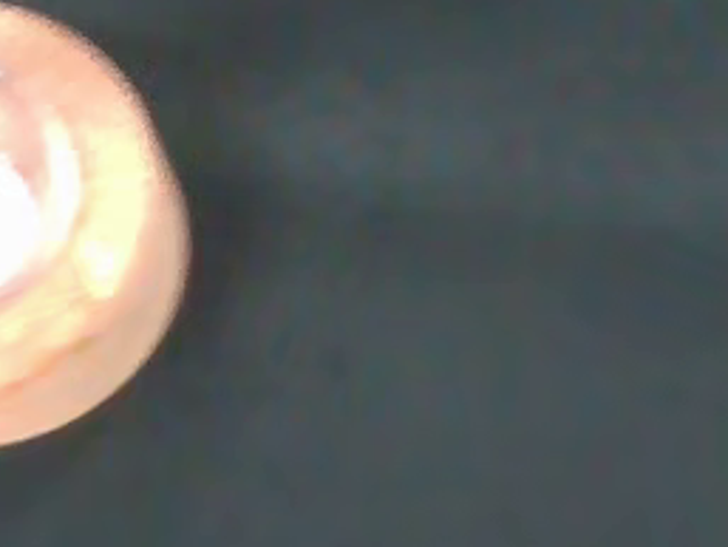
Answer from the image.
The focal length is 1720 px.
Relative to the camera, the spot at pixel (443,321) sits at a depth of 329 mm.
The picture puts the spot at pixel (610,372) at a depth of 323 mm.
Taking depth into account, the spot at pixel (443,321) and the spot at pixel (610,372) are 33 mm apart.
The distance between the camera and the spot at pixel (601,545) comes out to 311 mm.
The scene depth at the spot at pixel (652,347) is 325 mm.
From the viewpoint of this photo, the spot at pixel (145,273) is 313 mm away.
The segment joining the spot at pixel (604,457) and the spot at pixel (145,273) has a length of 91 mm.
